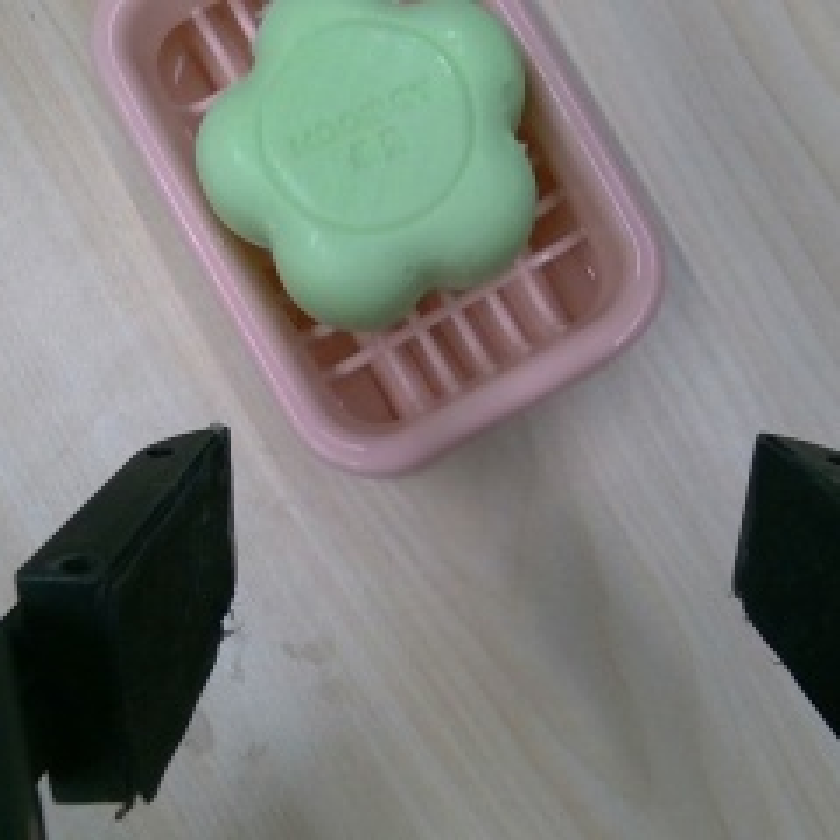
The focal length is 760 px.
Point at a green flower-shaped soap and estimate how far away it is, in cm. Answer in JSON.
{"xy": [365, 166], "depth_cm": 13.6}
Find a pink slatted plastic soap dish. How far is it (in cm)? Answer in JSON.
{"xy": [390, 393], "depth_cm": 17.3}
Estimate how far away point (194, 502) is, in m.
0.085
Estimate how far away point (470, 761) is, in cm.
18.3
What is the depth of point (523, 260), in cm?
17.2
